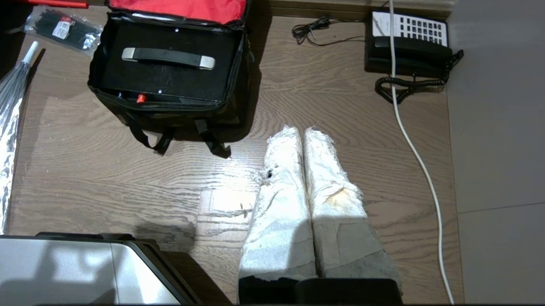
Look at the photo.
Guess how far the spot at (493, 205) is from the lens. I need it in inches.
Approximately 22.4 inches
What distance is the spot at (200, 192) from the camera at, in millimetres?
Approximately 708 millimetres
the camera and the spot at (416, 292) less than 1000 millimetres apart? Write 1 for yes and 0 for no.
1
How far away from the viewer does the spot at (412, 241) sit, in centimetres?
Approximately 67.5 centimetres
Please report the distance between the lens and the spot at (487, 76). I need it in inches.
Approximately 24.1 inches
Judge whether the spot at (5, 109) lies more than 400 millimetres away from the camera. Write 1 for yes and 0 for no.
1
